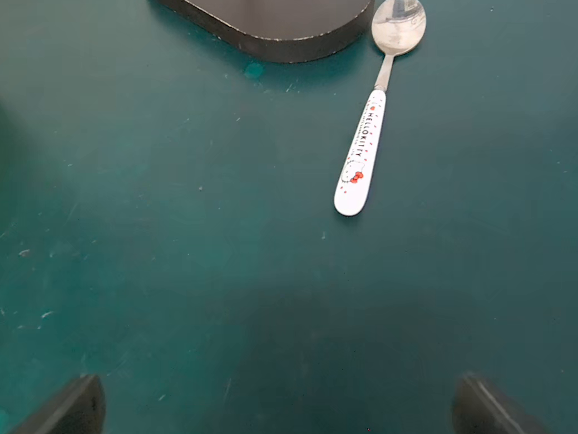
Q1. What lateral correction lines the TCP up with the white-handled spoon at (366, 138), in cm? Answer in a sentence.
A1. The lateral offset of the white-handled spoon at (366, 138) from the gripper fingertips is 5.2 cm right.

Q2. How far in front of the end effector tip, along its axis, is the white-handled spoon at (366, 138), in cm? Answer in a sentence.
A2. The remaining forward travel before the fingers are even with the white-handled spoon at (366, 138) is 14.3 cm.

